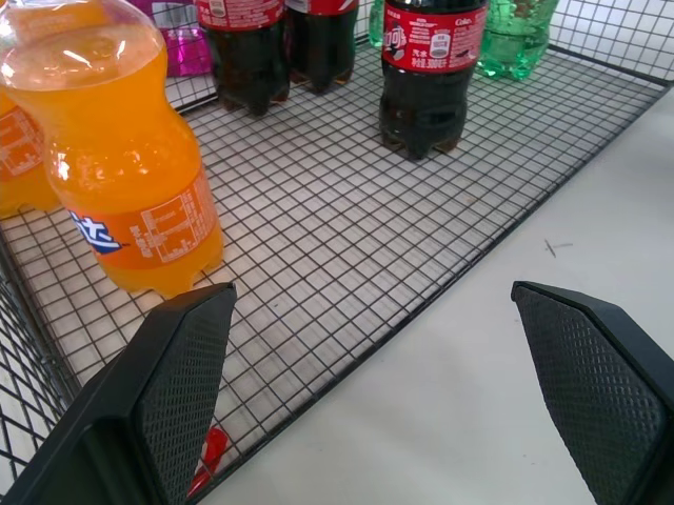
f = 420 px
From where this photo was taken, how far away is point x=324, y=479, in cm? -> 16.5 centimetres
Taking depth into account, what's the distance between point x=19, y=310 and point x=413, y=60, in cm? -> 25.6 centimetres
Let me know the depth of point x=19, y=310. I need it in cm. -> 21.1 centimetres
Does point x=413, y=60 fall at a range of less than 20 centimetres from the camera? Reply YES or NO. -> NO
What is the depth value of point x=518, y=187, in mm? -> 281 millimetres
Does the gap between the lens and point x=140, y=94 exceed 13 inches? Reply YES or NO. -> NO
